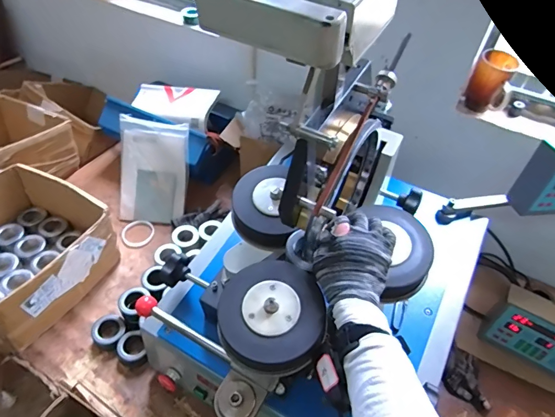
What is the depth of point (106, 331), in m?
0.86
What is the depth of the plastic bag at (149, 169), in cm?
110.0
